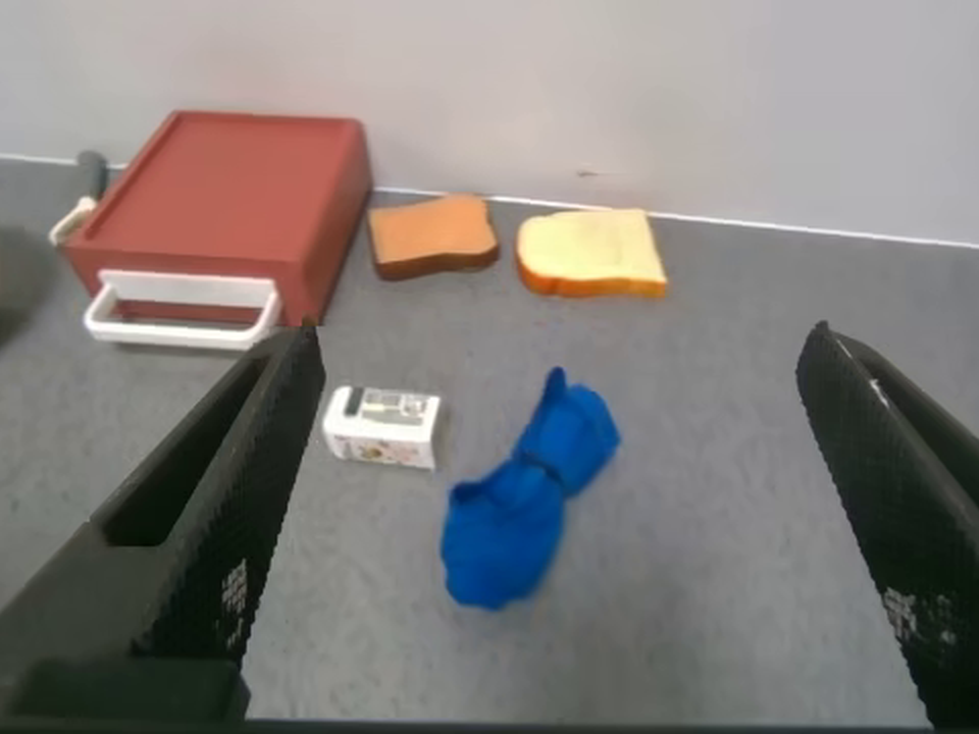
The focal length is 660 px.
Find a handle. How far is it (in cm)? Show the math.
Location: (135, 286)
Opposite edges: (91, 305), (278, 316)
Apparent span = sqrt((278 - 91)**2 + (316 - 305)**2) = 187 px
Real span ~ 15.4 cm
Depth = focal length * real span / apparent span = 660 * 15.4 / 187 = 54.4 cm
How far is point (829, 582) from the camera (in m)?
0.43
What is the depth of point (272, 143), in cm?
62.5
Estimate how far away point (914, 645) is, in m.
0.09
